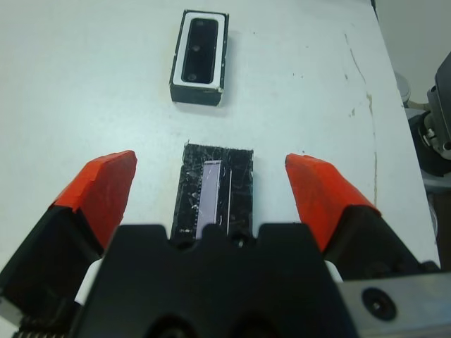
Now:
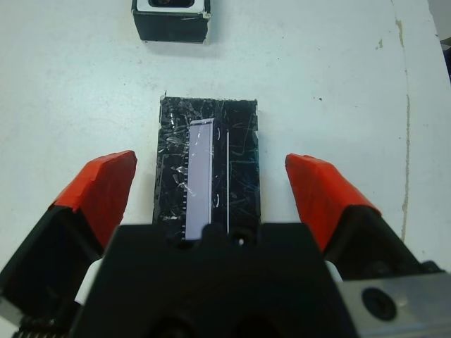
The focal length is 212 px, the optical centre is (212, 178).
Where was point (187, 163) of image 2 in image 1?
[199, 191]
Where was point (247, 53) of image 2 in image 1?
[249, 115]
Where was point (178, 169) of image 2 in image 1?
[193, 195]
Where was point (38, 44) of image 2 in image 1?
[96, 97]
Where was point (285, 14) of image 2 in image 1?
[279, 89]
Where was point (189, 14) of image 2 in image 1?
[209, 89]
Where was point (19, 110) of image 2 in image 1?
[76, 143]
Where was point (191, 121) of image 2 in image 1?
[205, 161]
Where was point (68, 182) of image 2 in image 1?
hidden
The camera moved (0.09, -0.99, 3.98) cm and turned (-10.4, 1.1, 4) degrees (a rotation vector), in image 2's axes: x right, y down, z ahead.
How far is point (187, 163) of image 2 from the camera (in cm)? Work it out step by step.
Same point in image 1: (199, 191)
Lens distortion: small
Without the rotation = (199, 191) rotated by (10.4, -1.1, -4) degrees = (194, 153)
Disparity in y = 153 − 163 = -10 px
Pixels from centre = 153 − 178 = -25 px
Depth = (focal length × move down − pixels from centre × move ahead) ÷ disparity = (212 × (-0.99) − (-25) × 3.98) ÷ (-10) = (-209.88 − (-99.5)) ÷ (-10) = -110.38 ÷ (-10) = 11.0 cm
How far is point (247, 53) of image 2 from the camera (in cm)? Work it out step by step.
Same point in image 1: (249, 115)
Lens distortion: small
Without the rotation = (249, 115) rotated by (10.4, -1.1, -4) degrees = (241, 68)
Disparity in y = 68 − 53 = 15 px
Pixels from centre = 68 − 178 = -110 px
Depth = (focal length × move down − pixels from centre × move ahead) ÷ disparity = (212 × (-0.99) − (-110) × 3.98) ÷ 15 = (-209.88 − (-437.8)) ÷ 15 = 227.92 ÷ 15 = 15.2 cm
